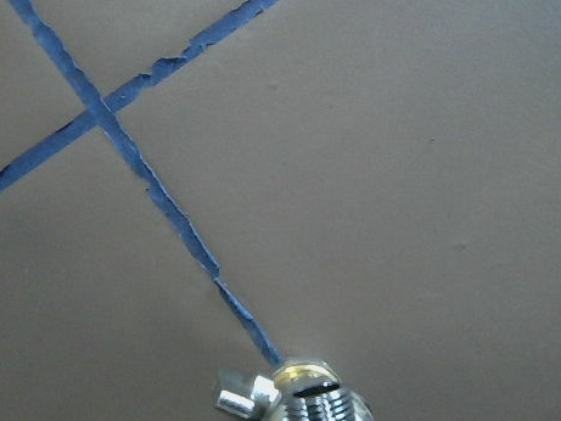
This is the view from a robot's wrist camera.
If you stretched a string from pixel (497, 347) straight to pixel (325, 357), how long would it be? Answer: 9 centimetres
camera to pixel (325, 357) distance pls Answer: 28 centimetres
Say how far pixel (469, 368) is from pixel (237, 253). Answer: 13 centimetres
